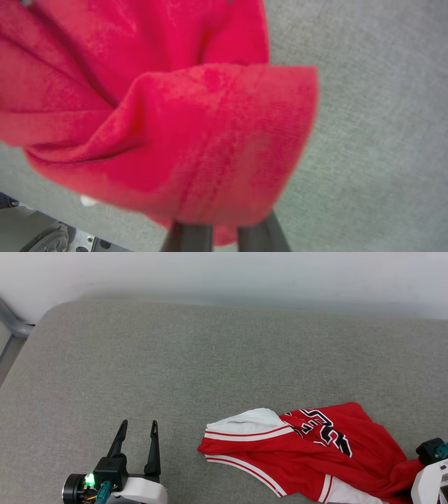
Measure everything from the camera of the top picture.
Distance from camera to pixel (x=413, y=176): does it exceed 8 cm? yep
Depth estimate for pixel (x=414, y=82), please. 9.5 cm
